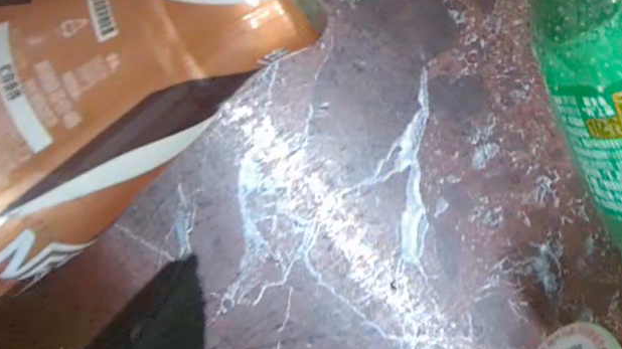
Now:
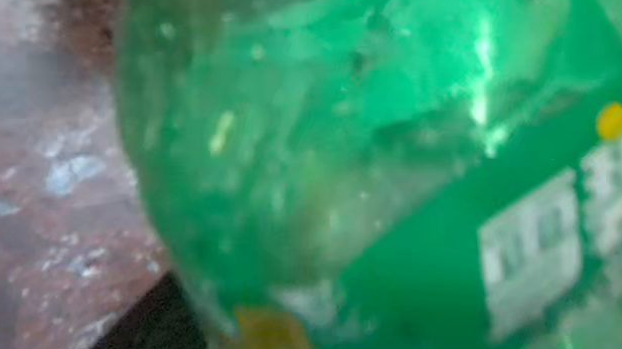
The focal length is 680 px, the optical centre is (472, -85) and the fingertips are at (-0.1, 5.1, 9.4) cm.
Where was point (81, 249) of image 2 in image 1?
[489, 207]
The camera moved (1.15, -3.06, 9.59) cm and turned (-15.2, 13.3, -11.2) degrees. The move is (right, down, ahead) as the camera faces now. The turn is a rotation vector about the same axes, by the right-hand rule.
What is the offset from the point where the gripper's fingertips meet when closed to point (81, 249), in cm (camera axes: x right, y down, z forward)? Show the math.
Match in image 1: (489, 207)
Lens distortion: small
Corrected for the turn = (489, 207) rotated by (15.2, -13.3, 11.2) degrees = (296, -1)
Shift in y = -1 − 249 = -250 px
Pixels from centre = -1 − (-85) = 84 px
Depth = (focal length × move down − pixels from centre × move ahead) ÷ shift = (680 × (-3.06) − 84 × 9.59) ÷ (-250) = (-2080.8 − 805.56) ÷ (-250) = -2886.36 ÷ (-250) = 11.5 cm
Right of the camera ≈ -6.6 cm
Down from the camera ≈ 5.4 cm
From the fingertips = (right, down, depth) − fingertips = (-6.6, 5.4, 11.5) − (-0.1, 5.1, 9.4) = (-6.5, 0.3, 2.1) cm
Between the fingers? no
